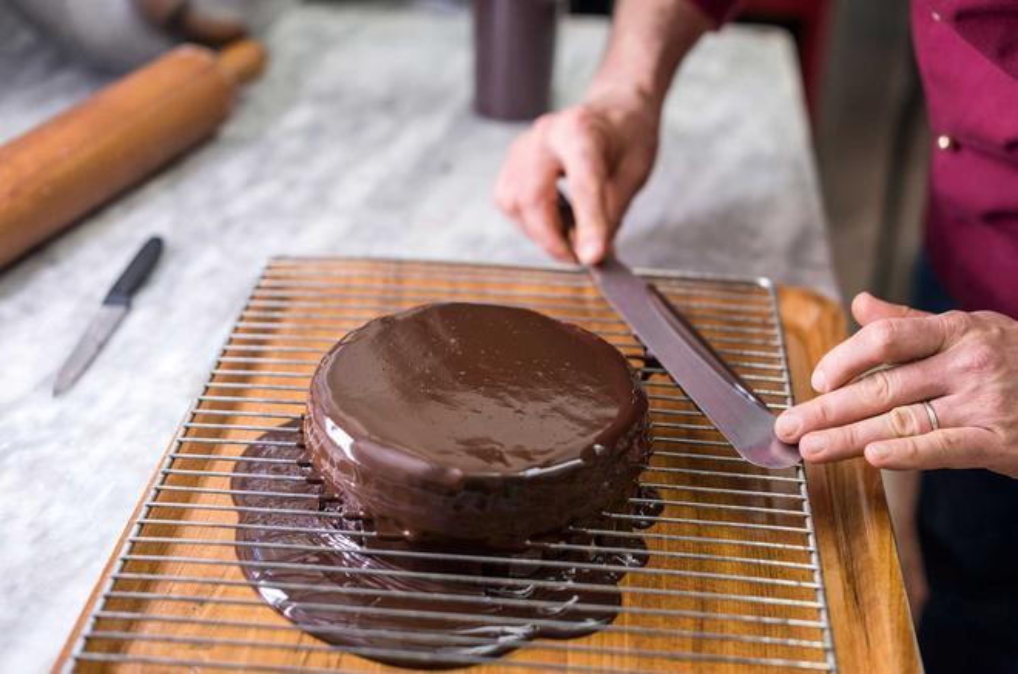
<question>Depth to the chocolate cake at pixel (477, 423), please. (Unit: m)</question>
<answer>0.838</answer>
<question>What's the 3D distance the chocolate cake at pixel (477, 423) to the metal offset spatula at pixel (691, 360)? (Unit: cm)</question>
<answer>17.0</answer>
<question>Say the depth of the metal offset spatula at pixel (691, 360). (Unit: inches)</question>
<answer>37.4</answer>
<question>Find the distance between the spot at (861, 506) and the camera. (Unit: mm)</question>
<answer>904</answer>
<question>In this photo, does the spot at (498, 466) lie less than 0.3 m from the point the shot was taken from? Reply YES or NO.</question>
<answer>NO</answer>
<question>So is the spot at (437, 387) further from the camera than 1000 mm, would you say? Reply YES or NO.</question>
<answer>NO</answer>
